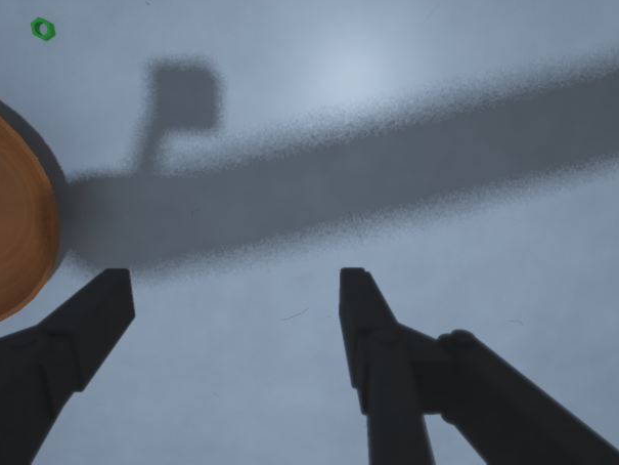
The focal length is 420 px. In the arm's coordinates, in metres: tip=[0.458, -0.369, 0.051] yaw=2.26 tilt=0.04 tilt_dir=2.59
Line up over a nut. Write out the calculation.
Nut: at (37, 32)
Going straight down, the gripper lands at: (259, 185)
Error right in the picture ≈ -0.116 m
Error up in the picture ≈ 0.084 m
Picture right, in the arm's axes = (cos(yaw), sin(yaw)) = (cos(2.26), sin(2.26)) = (-0.636, 0.772)
Picture up, in the arm's axes = (-sin(yaw), cos(yaw)) = (-0.772, -0.636)
Move = error right × picture right + error up × picture up = -0.116 × (-0.636, 0.772) + 0.084 × (-0.772, -0.636) = (0.009, -0.143) m
Goal = tip + move = (0.458, -0.369) + (0.009, -0.143) = (0.467, -0.512) m
Distance to move = √(0.009² + (-0.143)²) = 0.143 m
Lined up already (within 0.02 m)? 0.143 ≥ 0.02, so no
